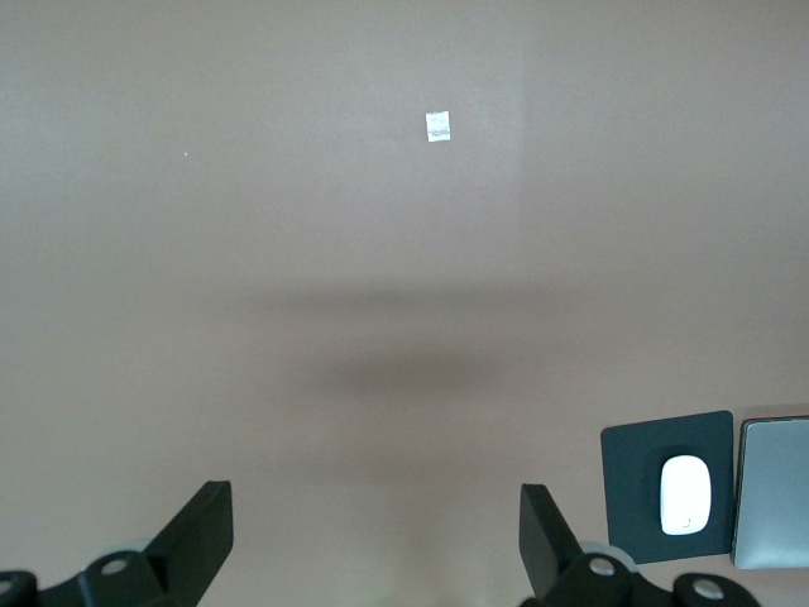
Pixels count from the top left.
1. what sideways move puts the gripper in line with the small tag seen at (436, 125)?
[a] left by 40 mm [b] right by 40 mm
b
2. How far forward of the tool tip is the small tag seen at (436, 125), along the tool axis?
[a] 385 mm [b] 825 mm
a
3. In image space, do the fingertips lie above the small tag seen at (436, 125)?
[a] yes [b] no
b
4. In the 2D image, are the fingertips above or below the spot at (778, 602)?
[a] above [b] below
a
